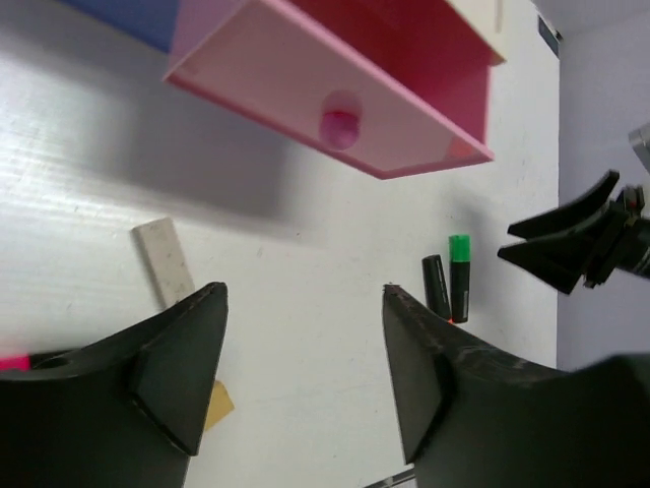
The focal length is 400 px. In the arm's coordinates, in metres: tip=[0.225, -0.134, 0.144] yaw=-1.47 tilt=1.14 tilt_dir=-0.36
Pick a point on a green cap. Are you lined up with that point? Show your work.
Green cap: pixel (459, 243)
Going straight down, the gripper lands at: (165, 284)
Error right in the picture ≈ 0.345 m
Error up in the picture ≈ 0.044 m
Picture right, in the arm's axes = (cos(yaw), sin(yaw)) = (cos(-1.47), sin(-1.47)) = (0.101, -0.995)
Picture up, in the arm's axes = (-sin(yaw), cos(yaw)) = (0.995, 0.101)
Move = error right × picture right + error up × picture up = 0.345 × (0.101, -0.995) + 0.044 × (0.995, 0.101) = (0.079, -0.339) m
Goal = tip + move = (0.225, -0.134) + (0.079, -0.339) = (0.304, -0.473) m
Distance to move = √(0.079² + (-0.339)²) = 0.348 m
Lined up (within 0.02 m)? 0.348 ≥ 0.02, so no
